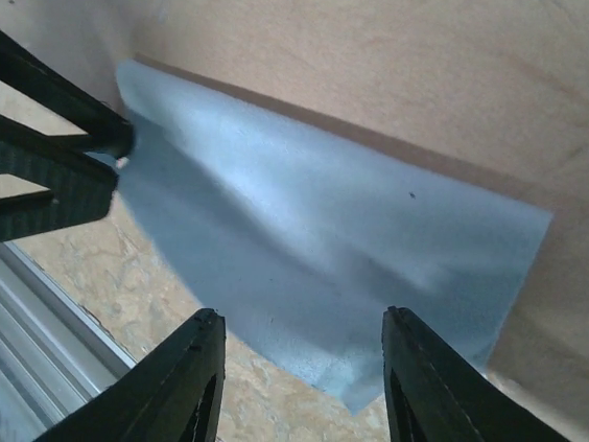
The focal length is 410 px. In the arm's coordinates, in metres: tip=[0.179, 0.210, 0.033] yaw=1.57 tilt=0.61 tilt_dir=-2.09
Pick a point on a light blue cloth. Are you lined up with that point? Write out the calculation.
Light blue cloth: at (298, 230)
Going straight down, the gripper lands at: (348, 295)
Gap right in the picture ≈ -0.016 m
Gap up in the picture ≈ 0.017 m
Picture right, in the arm's axes = (cos(yaw), sin(yaw)) = (cos(1.57), sin(1.57)) = (0.001, 1.000)
Picture up, in the arm's axes = (-sin(yaw), cos(yaw)) = (-1.000, 0.001)
Move = gap right × picture right + gap up × picture up = -0.016 × (0.001, 1.000) + 0.017 × (-1.000, 0.001) = (-0.017, -0.016) m
Target = tip + move = (0.179, 0.210) + (-0.017, -0.016) = (0.162, 0.194) m
Length of the move = √((-0.017)² + (-0.016)²) = 0.023 m
Lined up (within 0.02 m)? 0.023 ≥ 0.02, so no
